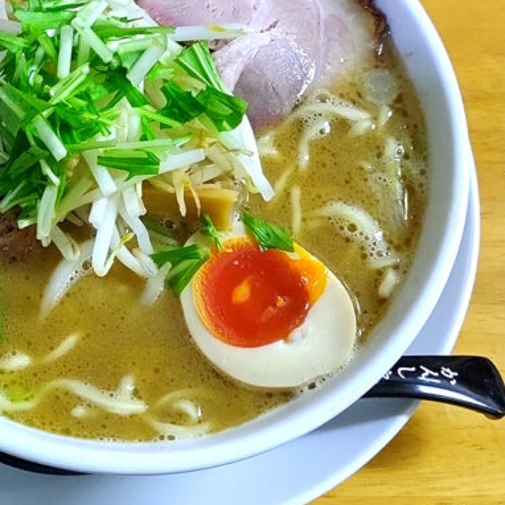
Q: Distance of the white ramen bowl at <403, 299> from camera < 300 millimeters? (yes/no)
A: No.
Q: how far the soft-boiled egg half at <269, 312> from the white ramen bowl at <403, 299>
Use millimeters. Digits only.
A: 41
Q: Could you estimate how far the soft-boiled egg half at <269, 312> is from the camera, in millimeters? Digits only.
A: 404
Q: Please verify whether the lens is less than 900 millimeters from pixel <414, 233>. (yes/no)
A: Yes.
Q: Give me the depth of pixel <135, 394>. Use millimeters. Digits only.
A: 402
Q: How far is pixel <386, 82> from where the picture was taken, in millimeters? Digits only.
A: 443
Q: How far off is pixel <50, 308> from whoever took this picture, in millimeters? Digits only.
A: 414
